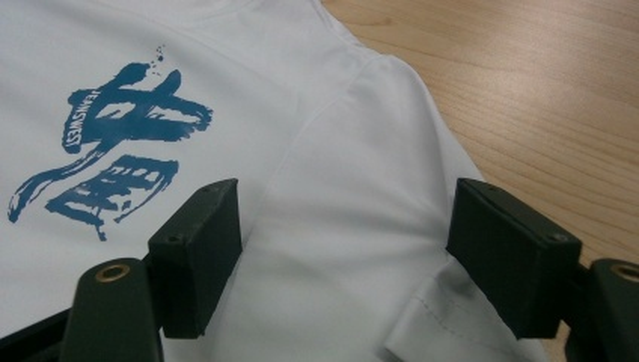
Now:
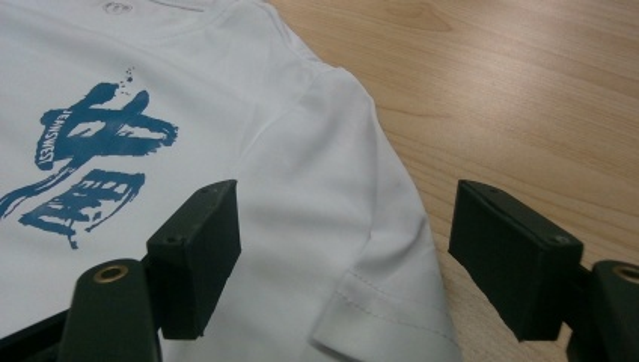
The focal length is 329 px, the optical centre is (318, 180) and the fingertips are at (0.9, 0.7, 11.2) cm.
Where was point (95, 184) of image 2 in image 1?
[125, 171]
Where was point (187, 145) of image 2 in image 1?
[223, 130]
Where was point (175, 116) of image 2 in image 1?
[209, 99]
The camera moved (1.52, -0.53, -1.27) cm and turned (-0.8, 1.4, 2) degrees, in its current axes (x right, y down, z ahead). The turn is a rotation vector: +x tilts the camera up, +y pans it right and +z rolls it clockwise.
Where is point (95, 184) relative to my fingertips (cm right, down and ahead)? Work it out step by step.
Same point in image 1: (125, 171)
Lens distortion: small
Corrected for the turn = (125, 171) rotated by (0.8, -1.4, -2) degrees = (114, 173)
Parallax in x = 114 - 95 = 19 px
Pixels from centre = 114 - 318 = -204 px
Depth = (focal length × move right - pixels from centre × move ahead) / parallax = (329 × 1.52 - (-204) × (-1.27)) / 19 = (500.08 - 259.08) / 19 = 241 / 19 = 12.7 cm
Right of the camera = (x - centre x) × depth / focal length = (95 - 318) × 12.7 / 329 = -8.6 cm
Down from the camera = (y - centre y) × depth / focal length = (184 - 180) × 12.7 / 329 = 0.2 cm
From the fingertips = (right, down, depth) - fingertips = (-8.6, 0.2, 12.7) - (0.9, 0.7, 11.2) = (-9.5, -0.5, 1.5) cm
Between the fingers? no
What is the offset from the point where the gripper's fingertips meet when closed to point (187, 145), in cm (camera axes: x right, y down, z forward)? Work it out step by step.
Same point in image 1: (223, 130)
Lens distortion: small
Corrected for the turn = (223, 130) rotated by (0.8, -1.4, -2) degrees = (212, 128)
Parallax in x = 212 - 187 = 25 px
Pixels from centre = 212 - 318 = -106 px
Depth = (focal length × move right - pixels from centre × move ahead) / parallax = (329 × 1.52 - (-106) × (-1.27)) / 25 = (500.08 - 134.62) / 25 = 365.46 / 25 = 14.6 cm
Right of the camera = (x - centre x) × depth / focal length = (187 - 318) × 14.6 / 329 = -5.8 cm
Down from the camera = (y - centre y) × depth / focal length = (145 - 180) × 14.6 / 329 = -1.6 cm
From the fingertips = (right, down, depth) - fingertips = (-5.8, -1.6, 14.6) - (0.9, 0.7, 11.2) = (-6.7, -2.3, 3.4) cm
Between the fingers? no
